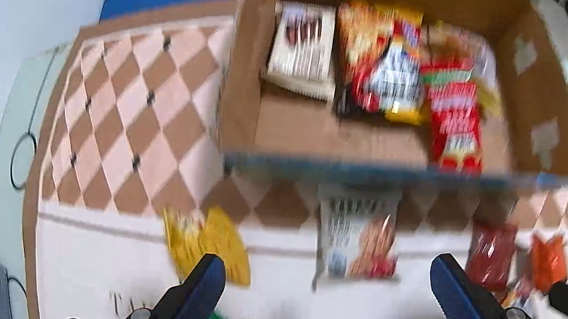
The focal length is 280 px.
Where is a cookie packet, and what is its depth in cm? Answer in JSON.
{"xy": [359, 233], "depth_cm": 26.1}
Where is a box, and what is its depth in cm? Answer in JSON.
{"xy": [271, 130], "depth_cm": 27.4}
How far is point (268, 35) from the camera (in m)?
0.264
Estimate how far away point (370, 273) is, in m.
0.251
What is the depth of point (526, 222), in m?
0.279
